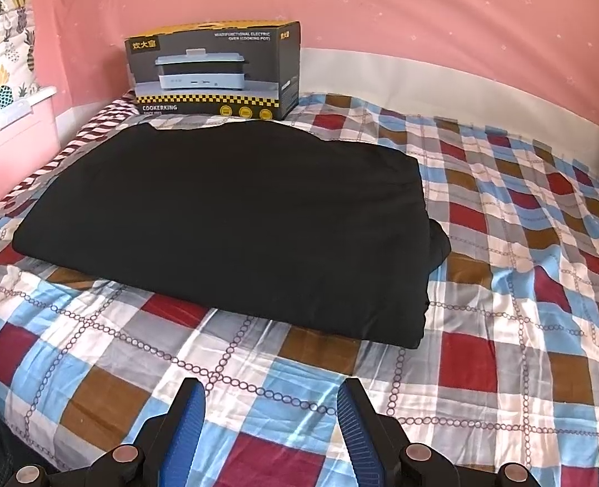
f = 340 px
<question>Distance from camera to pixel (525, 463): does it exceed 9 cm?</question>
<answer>Yes.</answer>
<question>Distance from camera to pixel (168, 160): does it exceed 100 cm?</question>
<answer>No.</answer>
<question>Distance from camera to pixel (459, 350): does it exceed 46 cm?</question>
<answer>No.</answer>
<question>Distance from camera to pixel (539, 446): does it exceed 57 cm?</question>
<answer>No.</answer>
